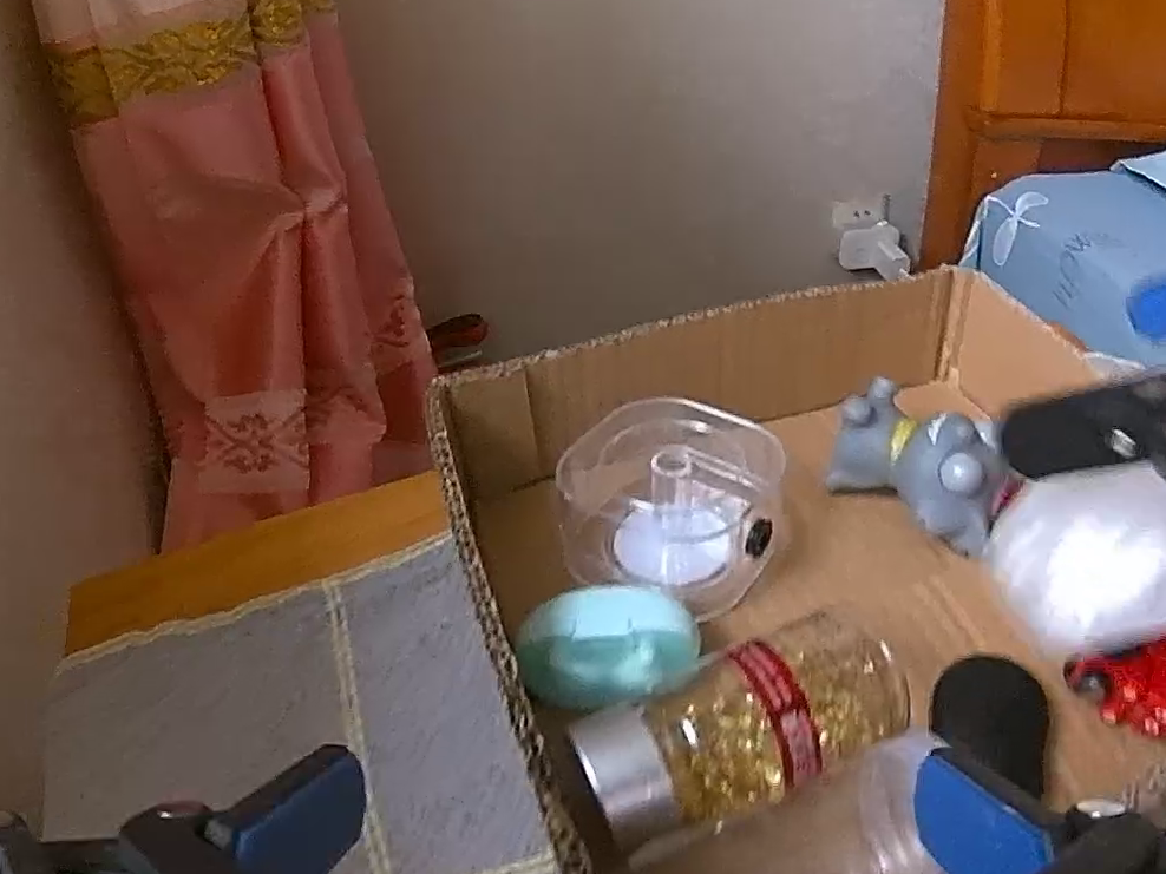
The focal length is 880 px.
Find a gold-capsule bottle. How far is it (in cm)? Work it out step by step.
Location: (746, 724)
Opposite edges: (708, 654), (781, 800)
Span in pixels = √((781 − 708)² + (800 − 654)²) = 163 px
Real span ≈ 4.4 cm
Distance = focal length × real span / span in pixels = 880 × 4.4 / 163 = 23.8 cm
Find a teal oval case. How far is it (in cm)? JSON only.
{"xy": [610, 648], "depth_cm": 26.4}
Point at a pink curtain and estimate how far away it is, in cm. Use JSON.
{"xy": [215, 170], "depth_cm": 53.8}
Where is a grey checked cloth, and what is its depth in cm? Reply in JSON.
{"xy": [238, 701], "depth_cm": 30.1}
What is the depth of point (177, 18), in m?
0.439
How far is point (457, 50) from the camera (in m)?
0.822
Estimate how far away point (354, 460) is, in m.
0.690
